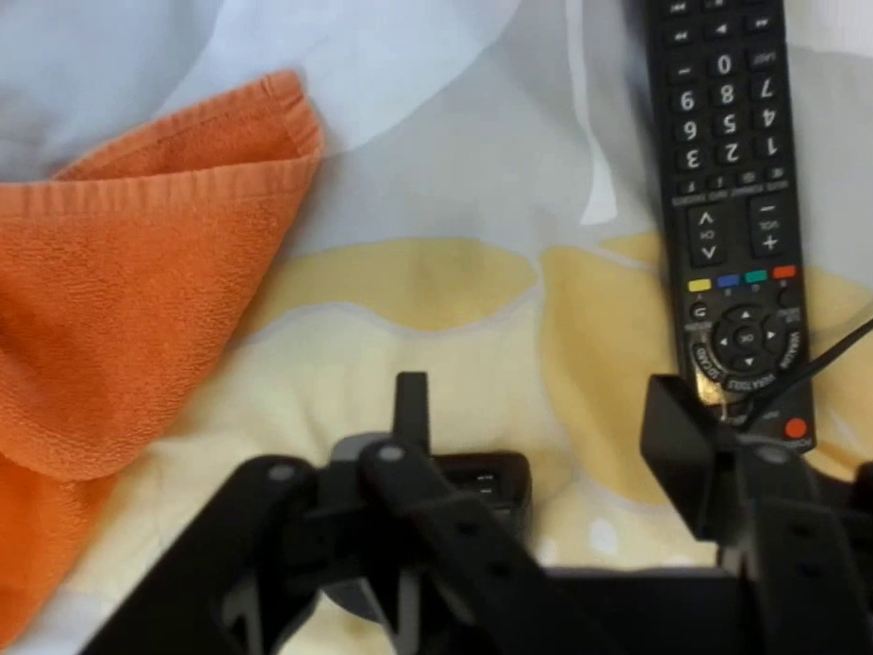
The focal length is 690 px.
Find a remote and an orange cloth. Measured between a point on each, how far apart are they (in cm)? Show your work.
Remote: pixel (716, 39), depth ≈ 24.8 cm
Orange cloth: pixel (21, 308), depth ≈ 26.6 cm
Difference in the image plane ≈ 27.7 cm
Depth difference = 26.6 - 24.8 = 1.8 cm
Straight-line distance = √(difference in the image plane² + depth difference²) = √(27.7² + 1.8²) = 27.8 cm
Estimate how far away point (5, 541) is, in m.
0.286
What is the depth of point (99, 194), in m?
0.261
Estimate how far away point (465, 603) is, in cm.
8.2
